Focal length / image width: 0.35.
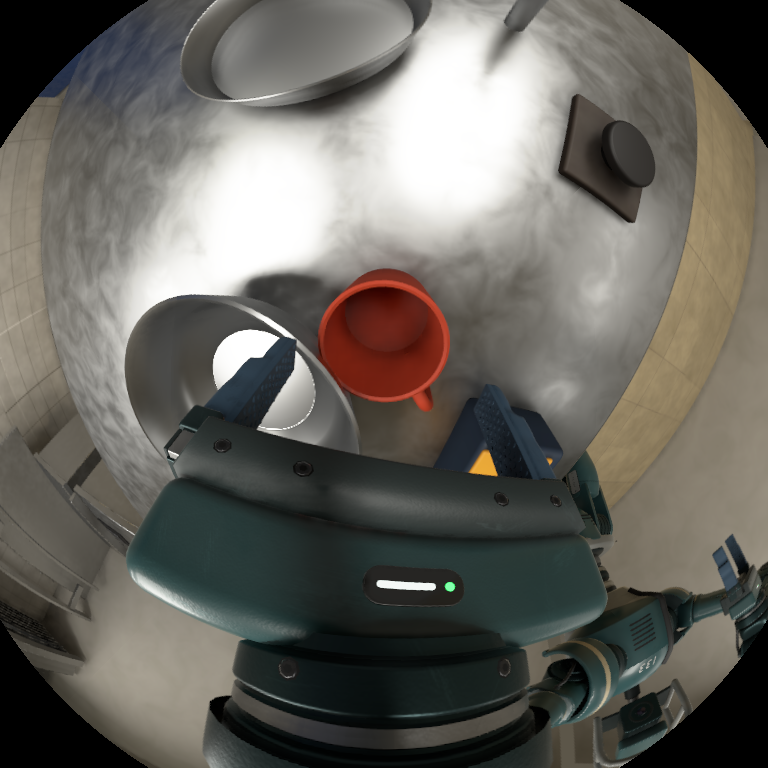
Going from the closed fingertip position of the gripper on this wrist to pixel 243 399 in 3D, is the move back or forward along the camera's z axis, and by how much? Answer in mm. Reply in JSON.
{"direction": "back", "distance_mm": 62}

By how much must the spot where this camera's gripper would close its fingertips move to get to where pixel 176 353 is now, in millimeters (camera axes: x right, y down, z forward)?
(-236, -30, 88)

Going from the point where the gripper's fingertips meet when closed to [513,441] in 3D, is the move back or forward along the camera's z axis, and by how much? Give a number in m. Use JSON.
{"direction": "back", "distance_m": 0.042}

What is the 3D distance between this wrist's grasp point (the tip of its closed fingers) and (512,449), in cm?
7.6

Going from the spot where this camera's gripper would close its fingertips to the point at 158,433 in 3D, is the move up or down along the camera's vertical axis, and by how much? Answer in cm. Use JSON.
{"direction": "down", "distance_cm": 6.3}

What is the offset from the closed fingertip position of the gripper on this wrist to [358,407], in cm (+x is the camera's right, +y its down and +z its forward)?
(-3.4, 3.2, 16.1)

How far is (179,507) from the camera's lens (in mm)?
38

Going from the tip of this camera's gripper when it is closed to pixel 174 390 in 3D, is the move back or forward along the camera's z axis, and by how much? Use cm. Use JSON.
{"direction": "forward", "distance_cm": 10.7}

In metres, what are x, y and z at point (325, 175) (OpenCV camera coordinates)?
(-0.052, -0.184, 0.187)

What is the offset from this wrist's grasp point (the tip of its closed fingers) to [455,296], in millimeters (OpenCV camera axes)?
(64, -79, 90)

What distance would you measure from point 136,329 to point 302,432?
221 millimetres

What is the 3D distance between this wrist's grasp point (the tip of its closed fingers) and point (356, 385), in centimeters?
5.9

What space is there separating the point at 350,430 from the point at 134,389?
0.24m

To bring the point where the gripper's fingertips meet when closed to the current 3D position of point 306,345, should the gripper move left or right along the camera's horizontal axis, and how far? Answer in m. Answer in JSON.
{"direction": "left", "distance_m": 0.055}

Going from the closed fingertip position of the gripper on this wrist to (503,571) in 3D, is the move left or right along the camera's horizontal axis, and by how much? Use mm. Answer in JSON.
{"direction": "right", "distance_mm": 21}

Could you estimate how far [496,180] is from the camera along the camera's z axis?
181 millimetres

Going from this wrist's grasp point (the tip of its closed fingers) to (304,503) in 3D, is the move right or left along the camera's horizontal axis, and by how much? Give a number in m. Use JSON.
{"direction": "left", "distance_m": 0.020}

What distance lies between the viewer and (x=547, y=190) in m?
0.18

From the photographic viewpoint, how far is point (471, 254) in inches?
8.69

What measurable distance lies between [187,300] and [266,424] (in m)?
0.21
